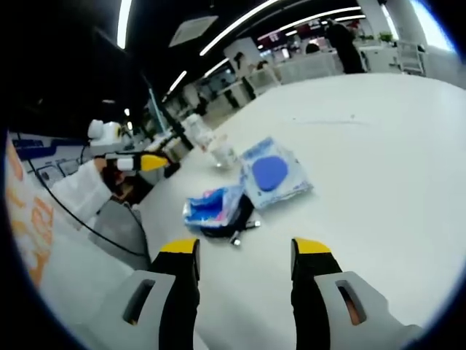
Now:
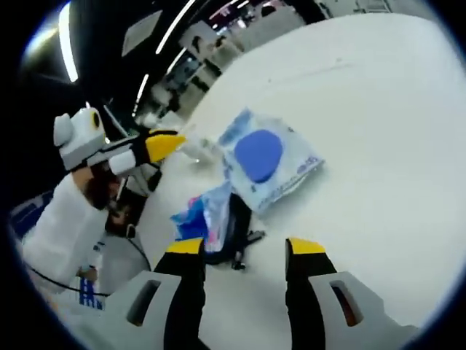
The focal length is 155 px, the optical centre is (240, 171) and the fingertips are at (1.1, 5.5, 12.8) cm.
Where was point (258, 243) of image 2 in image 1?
[253, 230]
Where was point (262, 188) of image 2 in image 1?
[266, 194]
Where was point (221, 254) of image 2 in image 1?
[225, 230]
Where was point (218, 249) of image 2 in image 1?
[225, 224]
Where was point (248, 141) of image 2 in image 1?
[264, 161]
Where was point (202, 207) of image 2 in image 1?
[222, 195]
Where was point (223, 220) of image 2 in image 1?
[233, 208]
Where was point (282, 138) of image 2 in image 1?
[289, 165]
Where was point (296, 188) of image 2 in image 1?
[288, 198]
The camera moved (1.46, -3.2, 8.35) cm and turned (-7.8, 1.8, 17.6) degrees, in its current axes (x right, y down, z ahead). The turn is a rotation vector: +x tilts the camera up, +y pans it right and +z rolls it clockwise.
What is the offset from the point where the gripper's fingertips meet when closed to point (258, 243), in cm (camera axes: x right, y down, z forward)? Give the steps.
In image 1: (253, 230)
Lens distortion: too large to triangulate
Depth ≈ 17.3 cm
Right of the camera ≈ 2.2 cm
Down from the camera ≈ 8.9 cm
Offset = (right, down, depth) − fingertips = (2.2, 8.9, 17.3) − (1.1, 5.5, 12.8) = (1.1, 3.4, 4.5) cm
Between the fingers? no
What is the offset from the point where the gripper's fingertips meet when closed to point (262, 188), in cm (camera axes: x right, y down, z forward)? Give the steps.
In image 1: (266, 194)
Lens distortion: small
Corrected for the turn = (266, 194) rotated by (7.8, -1.8, -17.6) degrees = (263, 165)
Shift in y = 165 − 188 = -23 px
Pixels from centre = 165 − 171 = -6 px
Depth = (focal length × move down − pixels from centre × move ahead) / shift = (155 × (-3.2) − (-6) × 8.35) / (-23) = (-496 − (-50.1)) / (-23) = -445.9 / (-23) = 19.4 cm
Right of the camera = (x − centre x) × depth / focal length = (262 − 240) × 19.4 / 155 = 2.8 cm
Down from the camera = (y − centre y) × depth / focal length = (188 − 171) × 19.4 / 155 = 2.1 cm
Offset = (right, down, depth) − fingertips = (2.8, 2.1, 19.4) − (1.1, 5.5, 12.8) = (1.7, -3.4, 6.6) cm
Between the fingers? no
